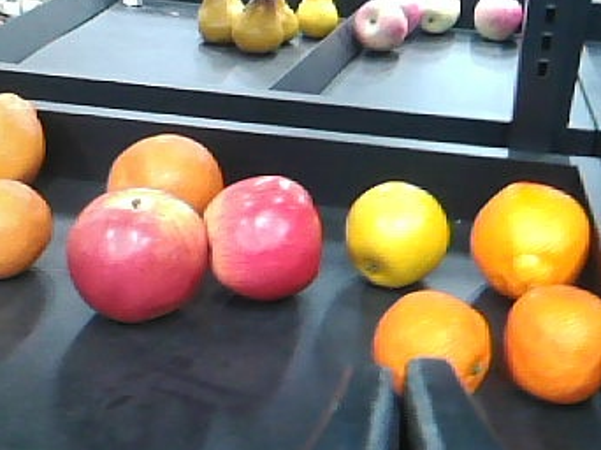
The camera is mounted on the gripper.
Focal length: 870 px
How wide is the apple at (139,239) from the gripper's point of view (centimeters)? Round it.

I'd put it at 9 centimeters.

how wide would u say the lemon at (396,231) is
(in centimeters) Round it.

It's about 8 centimeters across.

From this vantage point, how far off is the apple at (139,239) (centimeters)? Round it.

It's 59 centimeters away.

